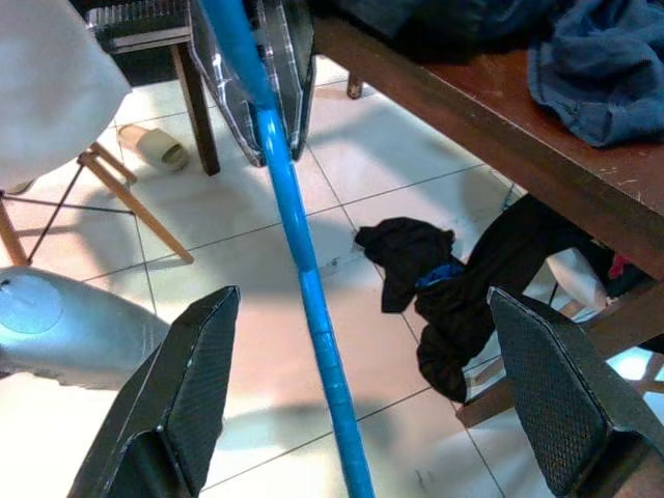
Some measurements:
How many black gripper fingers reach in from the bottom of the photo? There are two black gripper fingers.
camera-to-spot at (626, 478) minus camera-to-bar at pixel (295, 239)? -4.0 cm
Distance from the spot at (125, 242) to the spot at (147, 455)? 117.8 cm
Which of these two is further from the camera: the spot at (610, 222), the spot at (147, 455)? the spot at (610, 222)
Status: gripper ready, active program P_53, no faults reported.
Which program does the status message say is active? The active program is P_53.
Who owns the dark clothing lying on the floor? I can't tell from the photo who owns the dark clothing.
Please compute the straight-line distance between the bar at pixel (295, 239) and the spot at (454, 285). 87.5 cm
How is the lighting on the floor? Bright and overexposed in places, with soft shadows.
